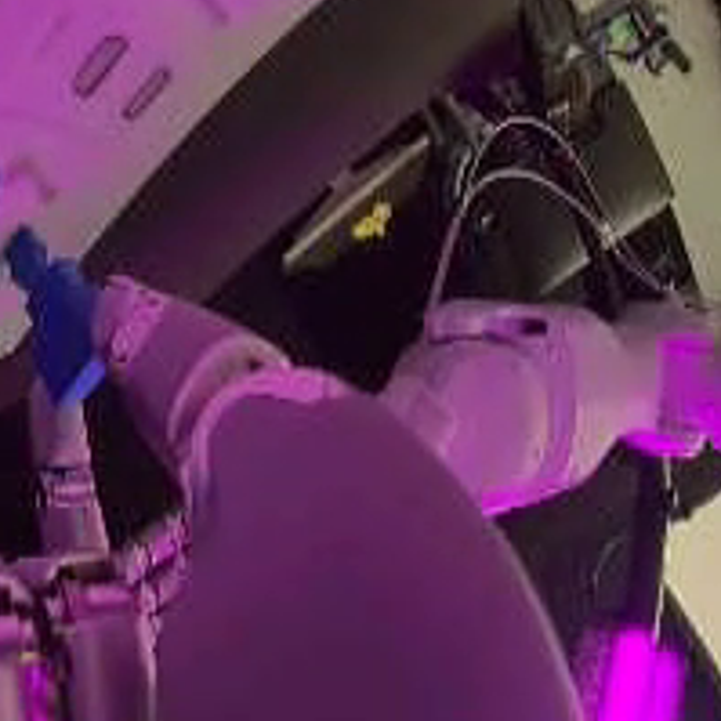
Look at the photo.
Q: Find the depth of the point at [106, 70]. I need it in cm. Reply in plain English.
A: Close to 15.5 cm.
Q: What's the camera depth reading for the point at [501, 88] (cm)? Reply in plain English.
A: 64.3 cm.
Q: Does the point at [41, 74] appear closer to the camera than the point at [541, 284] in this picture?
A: Yes
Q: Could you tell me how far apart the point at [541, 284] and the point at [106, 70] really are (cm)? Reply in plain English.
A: I'd say 151.9 cm.
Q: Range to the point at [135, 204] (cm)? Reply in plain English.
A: That's 27.8 cm.
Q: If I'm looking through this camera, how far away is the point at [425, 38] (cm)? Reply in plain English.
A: Looks like 40.1 cm.
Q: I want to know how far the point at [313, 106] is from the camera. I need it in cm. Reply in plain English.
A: It's 36.5 cm away.
